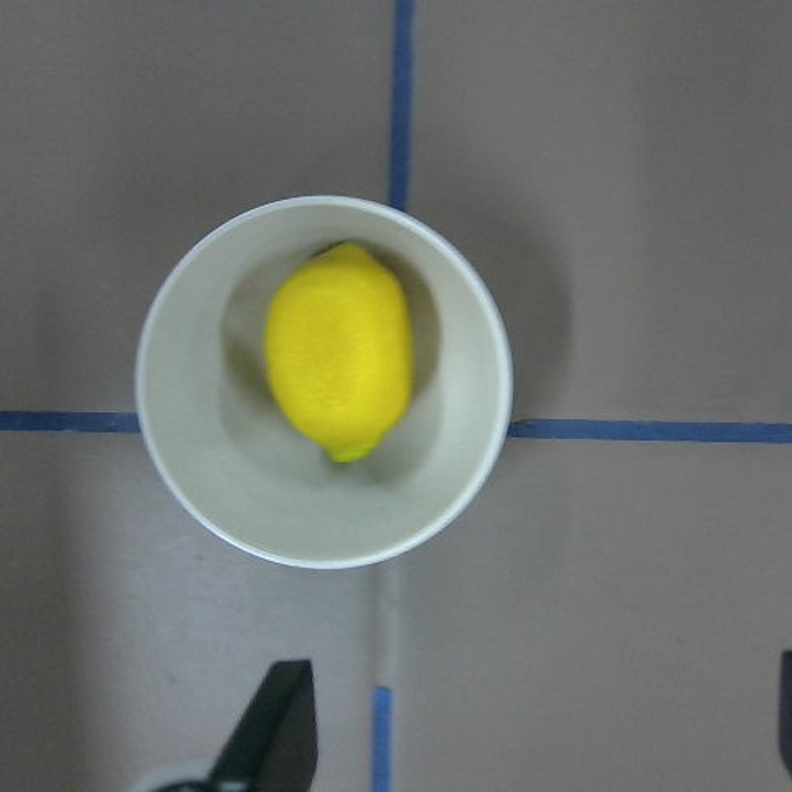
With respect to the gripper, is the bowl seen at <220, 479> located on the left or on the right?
I'm going with left.

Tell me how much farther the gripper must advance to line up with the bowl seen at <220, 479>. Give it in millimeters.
That'd be 181 mm.

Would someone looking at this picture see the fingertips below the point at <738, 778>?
No.

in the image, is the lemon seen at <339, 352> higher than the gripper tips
Yes.

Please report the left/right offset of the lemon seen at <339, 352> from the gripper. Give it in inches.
For the lemon seen at <339, 352>: 3.0 in to the left.

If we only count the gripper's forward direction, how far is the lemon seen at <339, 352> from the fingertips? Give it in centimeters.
That'd be 17.1 cm.

